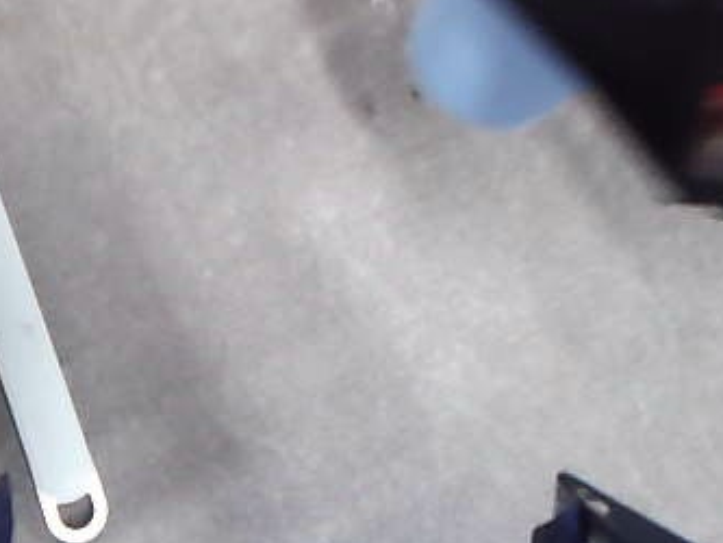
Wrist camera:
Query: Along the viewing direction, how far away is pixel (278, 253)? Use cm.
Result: Close to 36.9 cm.
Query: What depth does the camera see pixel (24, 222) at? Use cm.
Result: The depth is 33.6 cm.
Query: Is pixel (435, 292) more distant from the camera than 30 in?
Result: No.
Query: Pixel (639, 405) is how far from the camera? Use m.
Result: Pixel (639, 405) sits about 0.400 m away.
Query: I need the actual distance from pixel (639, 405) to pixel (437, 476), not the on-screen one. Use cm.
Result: About 9.7 cm.
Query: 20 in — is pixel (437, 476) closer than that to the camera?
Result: Yes.
